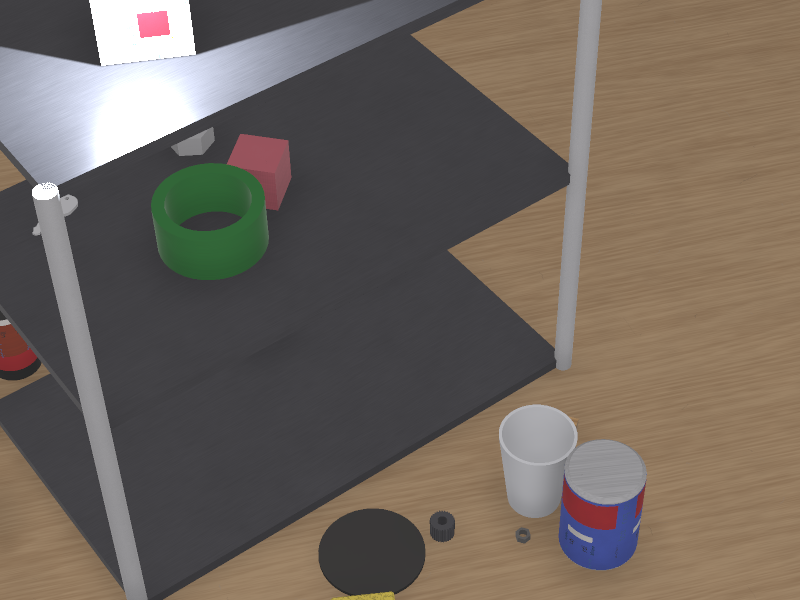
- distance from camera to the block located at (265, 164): 1.51 m
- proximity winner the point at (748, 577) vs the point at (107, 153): the point at (107, 153)
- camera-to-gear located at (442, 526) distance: 1.60 m
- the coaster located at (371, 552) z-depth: 1.60 m
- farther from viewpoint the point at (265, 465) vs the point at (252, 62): the point at (265, 465)
